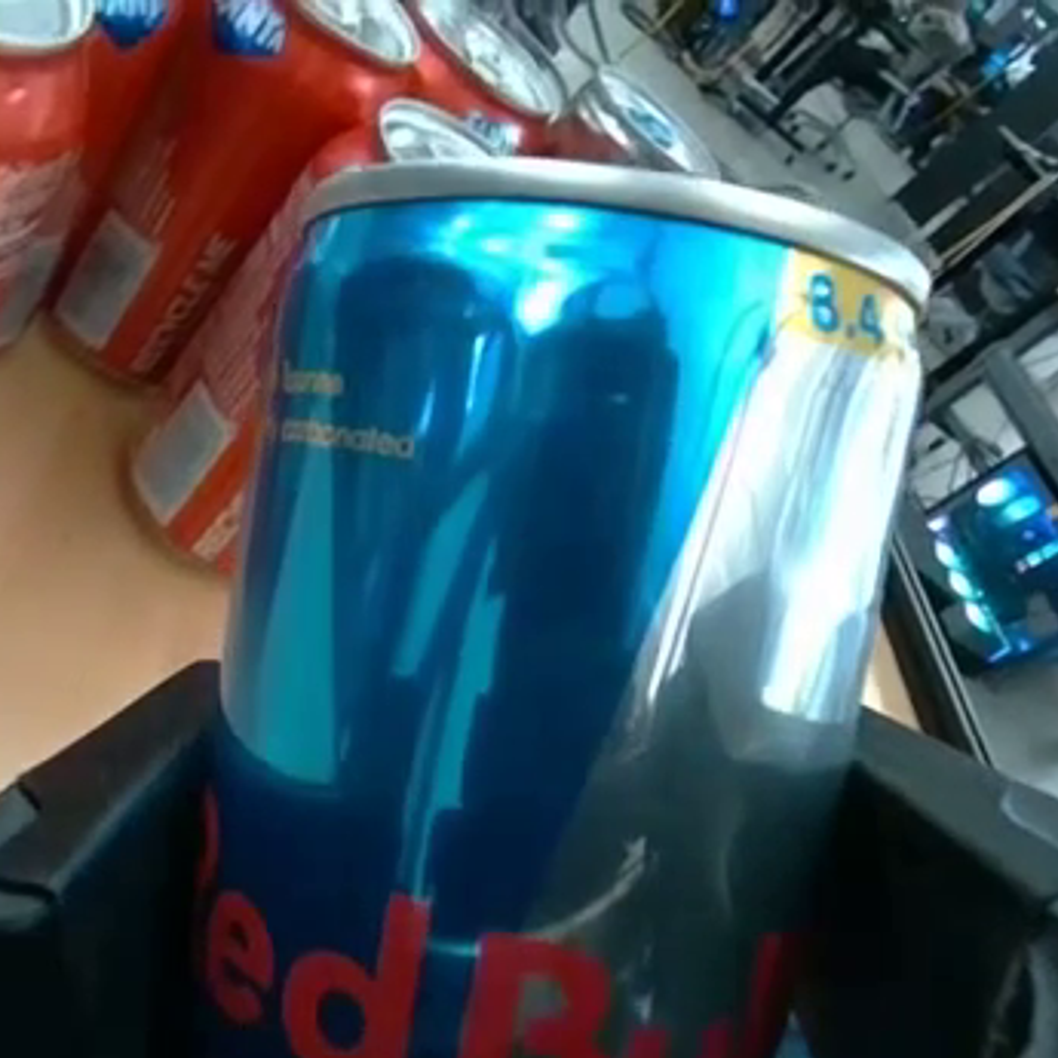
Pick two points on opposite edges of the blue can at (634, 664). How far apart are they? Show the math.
True size ~ 4.9 cm
Edges: (228, 608), (860, 696)
Apparent size = sqrt((860 - 228)**2 + (696 - 608)**2) = 638 px
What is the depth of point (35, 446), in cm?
26.9
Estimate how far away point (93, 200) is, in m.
0.27
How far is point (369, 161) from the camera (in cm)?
21.3
